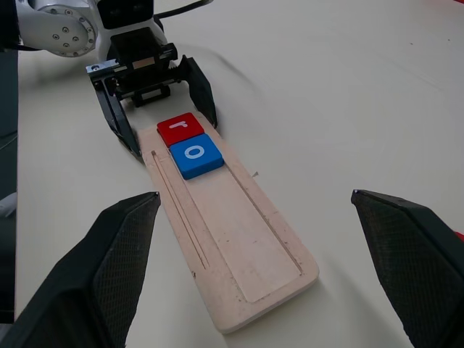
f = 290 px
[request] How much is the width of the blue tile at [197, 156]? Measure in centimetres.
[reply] The blue tile at [197, 156] is roughly 3.1cm across.
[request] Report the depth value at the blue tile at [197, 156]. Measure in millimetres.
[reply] The blue tile at [197, 156] appears at a camera distance of 208mm.
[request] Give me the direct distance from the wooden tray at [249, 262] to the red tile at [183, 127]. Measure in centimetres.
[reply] The Euclidean distance from the wooden tray at [249, 262] to the red tile at [183, 127] measures 12.3cm.
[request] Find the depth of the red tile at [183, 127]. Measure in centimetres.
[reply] The red tile at [183, 127] is at a depth of 23.2cm.
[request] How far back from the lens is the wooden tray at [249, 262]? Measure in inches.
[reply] The wooden tray at [249, 262] lies at roughly 6.3in from the camera.
